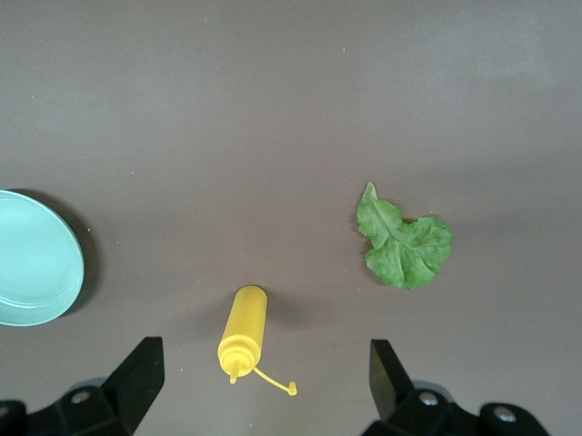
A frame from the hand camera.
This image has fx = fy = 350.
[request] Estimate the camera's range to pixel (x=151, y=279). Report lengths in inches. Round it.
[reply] 20
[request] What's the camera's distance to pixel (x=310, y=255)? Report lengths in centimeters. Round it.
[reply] 50
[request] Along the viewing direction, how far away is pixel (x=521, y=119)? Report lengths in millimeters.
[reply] 458
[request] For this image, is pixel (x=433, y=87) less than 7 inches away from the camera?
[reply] No.
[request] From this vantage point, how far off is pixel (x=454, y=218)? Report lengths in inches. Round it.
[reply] 19
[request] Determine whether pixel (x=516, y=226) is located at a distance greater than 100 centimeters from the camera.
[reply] No.
